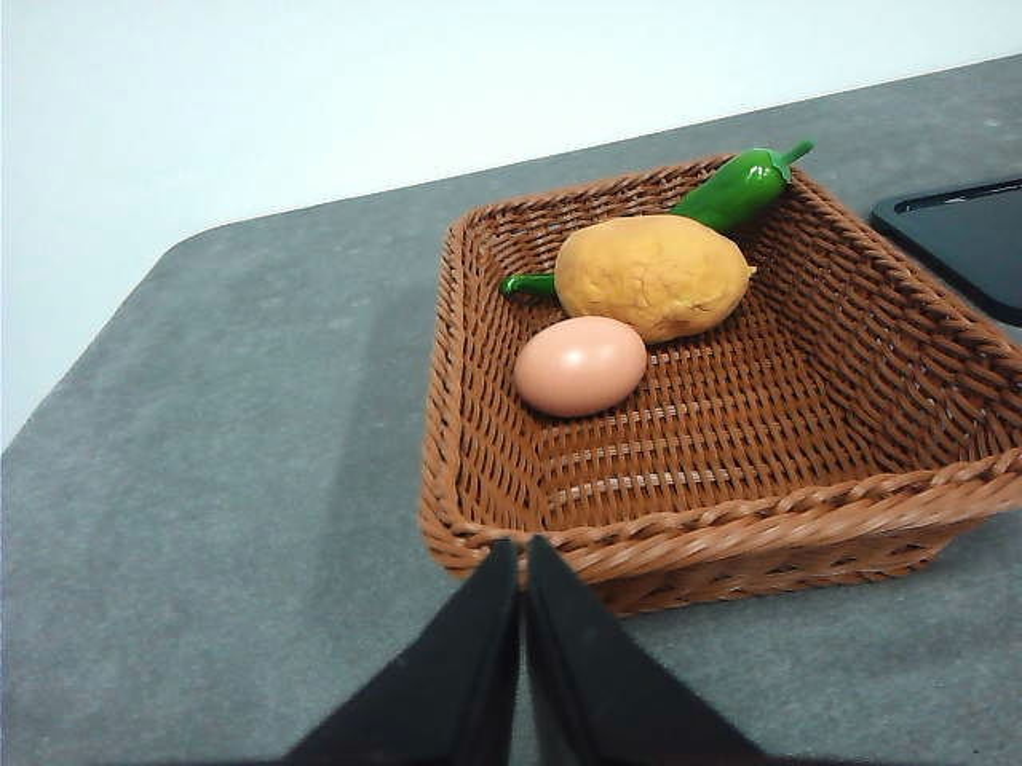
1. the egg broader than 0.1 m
no
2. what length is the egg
0.060 m
